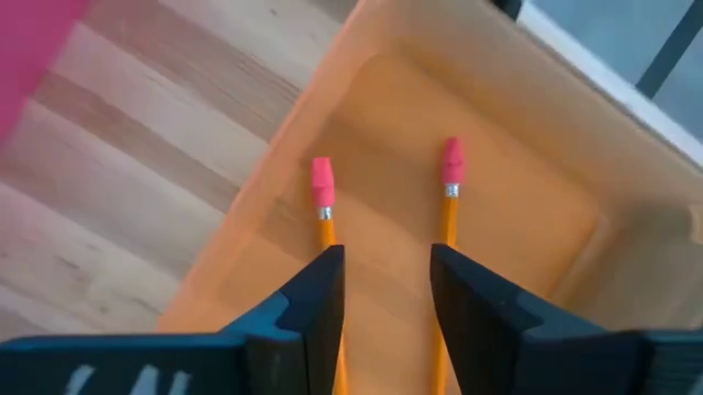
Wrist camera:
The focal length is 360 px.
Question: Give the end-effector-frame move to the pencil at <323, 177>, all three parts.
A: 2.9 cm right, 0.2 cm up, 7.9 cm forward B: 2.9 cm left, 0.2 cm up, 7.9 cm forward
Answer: B

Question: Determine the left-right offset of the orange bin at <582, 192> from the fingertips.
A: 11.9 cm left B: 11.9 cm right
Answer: B

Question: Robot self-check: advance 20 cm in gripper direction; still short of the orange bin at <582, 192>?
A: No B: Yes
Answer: A

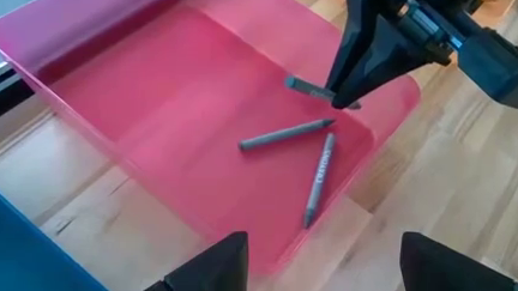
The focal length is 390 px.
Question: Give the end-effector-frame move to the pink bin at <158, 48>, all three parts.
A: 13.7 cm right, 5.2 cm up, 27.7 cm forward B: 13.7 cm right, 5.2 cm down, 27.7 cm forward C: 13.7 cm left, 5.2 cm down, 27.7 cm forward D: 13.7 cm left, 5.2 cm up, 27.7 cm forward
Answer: D

